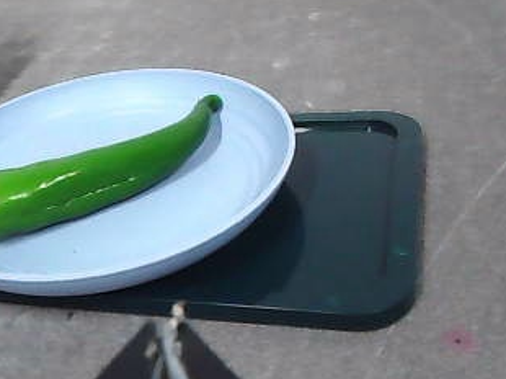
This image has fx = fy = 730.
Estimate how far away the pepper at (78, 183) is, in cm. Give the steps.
Physical size ≈ 3.0 cm
Edges: (69, 155), (89, 212)
Apparent size = sqrt((89 - 69)^2 + (212 - 155)^2) = 60 px
Depth = focal length * physical size / apparent size = 730 * 3.0 / 60 = 36.5 cm
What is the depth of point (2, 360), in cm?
31.0
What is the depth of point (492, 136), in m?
0.379
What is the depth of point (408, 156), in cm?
37.1
